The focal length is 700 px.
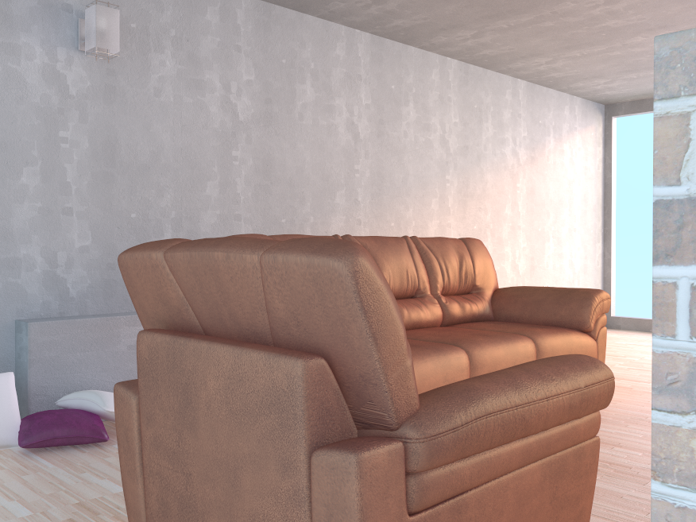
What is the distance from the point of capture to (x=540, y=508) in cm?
161

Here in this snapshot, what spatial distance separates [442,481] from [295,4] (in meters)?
3.89

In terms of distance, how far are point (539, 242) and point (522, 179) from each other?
2.19ft

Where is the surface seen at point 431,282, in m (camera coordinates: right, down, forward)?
(0.49, 0.12, 4.10)

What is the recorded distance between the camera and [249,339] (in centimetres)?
150

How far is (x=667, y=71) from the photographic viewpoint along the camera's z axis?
501 mm

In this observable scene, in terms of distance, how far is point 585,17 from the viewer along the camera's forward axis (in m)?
4.77

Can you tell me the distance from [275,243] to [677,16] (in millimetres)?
4403

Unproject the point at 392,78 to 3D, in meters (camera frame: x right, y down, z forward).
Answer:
(0.34, -1.39, 5.35)

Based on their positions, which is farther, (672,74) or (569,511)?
(569,511)

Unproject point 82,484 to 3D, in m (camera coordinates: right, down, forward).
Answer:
(-1.00, 0.84, 2.70)

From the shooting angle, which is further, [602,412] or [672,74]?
[602,412]

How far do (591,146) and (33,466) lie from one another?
6373 millimetres

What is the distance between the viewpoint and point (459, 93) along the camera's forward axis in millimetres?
5916

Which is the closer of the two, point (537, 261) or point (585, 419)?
point (585, 419)

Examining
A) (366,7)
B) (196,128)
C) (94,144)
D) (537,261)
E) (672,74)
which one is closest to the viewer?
(672,74)

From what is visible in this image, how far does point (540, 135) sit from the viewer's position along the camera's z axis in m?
6.80

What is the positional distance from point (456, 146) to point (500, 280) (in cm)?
132

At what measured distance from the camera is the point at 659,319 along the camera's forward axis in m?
0.51

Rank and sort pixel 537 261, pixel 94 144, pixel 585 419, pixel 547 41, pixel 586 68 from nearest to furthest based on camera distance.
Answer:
pixel 585 419
pixel 94 144
pixel 547 41
pixel 586 68
pixel 537 261

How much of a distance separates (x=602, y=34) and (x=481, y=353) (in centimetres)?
309

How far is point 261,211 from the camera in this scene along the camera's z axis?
14.8 feet

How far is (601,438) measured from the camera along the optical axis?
3304 mm
